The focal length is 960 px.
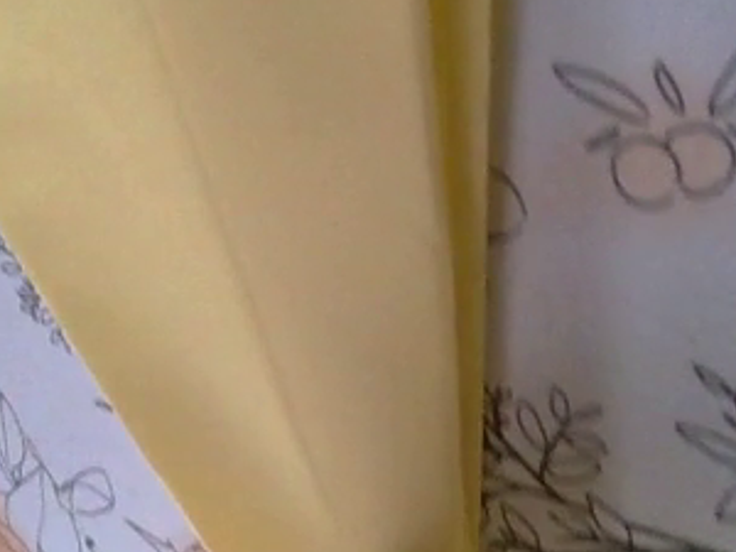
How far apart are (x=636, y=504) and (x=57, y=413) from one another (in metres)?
0.074

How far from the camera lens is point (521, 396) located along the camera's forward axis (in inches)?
3.12

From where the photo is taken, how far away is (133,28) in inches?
3.61

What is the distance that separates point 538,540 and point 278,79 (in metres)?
0.046

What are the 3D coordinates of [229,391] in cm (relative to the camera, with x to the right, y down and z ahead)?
(-1.4, 1.2, 9.7)

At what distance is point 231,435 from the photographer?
9.9 centimetres

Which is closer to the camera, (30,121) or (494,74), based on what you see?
(494,74)

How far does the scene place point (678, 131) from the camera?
0.217ft

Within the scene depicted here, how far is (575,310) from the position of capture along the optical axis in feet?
0.244

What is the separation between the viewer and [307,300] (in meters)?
0.087

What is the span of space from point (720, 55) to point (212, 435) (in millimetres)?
63

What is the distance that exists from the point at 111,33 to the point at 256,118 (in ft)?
0.066

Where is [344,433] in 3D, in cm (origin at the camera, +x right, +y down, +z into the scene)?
(-0.2, 1.5, 8.9)

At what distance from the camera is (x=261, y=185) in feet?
0.286

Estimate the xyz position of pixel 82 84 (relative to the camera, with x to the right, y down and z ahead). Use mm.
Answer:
(-30, -20, 99)

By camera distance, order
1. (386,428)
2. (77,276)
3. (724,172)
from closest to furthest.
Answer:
(724,172) < (386,428) < (77,276)

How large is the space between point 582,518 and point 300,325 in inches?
1.19

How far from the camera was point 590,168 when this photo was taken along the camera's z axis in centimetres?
7.1

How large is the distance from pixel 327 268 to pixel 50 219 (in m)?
0.040

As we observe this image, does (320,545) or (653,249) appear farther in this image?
(320,545)

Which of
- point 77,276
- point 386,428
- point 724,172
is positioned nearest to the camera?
point 724,172

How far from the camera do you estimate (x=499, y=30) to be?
0.072 metres

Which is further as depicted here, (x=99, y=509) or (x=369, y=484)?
(x=99, y=509)
